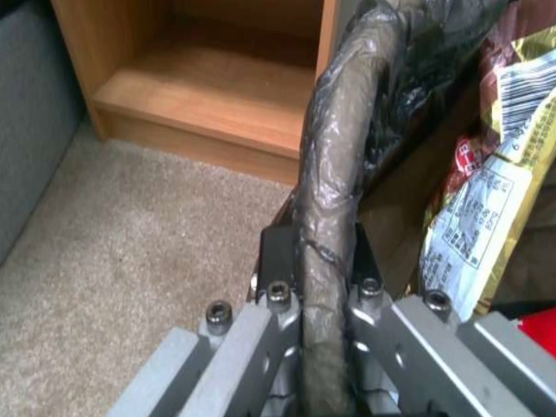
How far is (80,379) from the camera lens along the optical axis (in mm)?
355

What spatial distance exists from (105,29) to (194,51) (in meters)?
0.160

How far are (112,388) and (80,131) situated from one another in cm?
39.5

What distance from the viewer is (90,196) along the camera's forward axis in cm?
49.7

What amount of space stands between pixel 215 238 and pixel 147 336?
0.453 feet

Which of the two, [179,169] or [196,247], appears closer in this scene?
[196,247]

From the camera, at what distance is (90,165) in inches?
21.00

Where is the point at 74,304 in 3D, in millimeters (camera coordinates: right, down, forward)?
(-266, 95, 402)

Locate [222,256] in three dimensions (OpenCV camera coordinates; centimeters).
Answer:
(-8.0, 5.2, 44.9)

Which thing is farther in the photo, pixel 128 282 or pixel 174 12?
pixel 174 12

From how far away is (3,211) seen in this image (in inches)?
16.41

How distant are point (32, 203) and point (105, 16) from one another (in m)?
0.259

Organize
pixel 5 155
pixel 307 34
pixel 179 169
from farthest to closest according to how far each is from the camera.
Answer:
pixel 307 34 > pixel 179 169 > pixel 5 155

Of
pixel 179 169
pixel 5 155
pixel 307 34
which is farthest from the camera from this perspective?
pixel 307 34

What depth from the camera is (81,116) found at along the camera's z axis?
0.588m

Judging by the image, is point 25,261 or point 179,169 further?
point 179,169

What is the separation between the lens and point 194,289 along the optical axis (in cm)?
41.9

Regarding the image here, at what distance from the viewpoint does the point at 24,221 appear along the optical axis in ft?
1.483

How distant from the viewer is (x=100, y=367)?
363mm

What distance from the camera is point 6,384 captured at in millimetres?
350

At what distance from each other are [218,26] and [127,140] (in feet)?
0.928

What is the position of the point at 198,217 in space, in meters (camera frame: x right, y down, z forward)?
(-0.124, 0.011, 0.485)

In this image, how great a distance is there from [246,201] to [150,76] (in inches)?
10.31
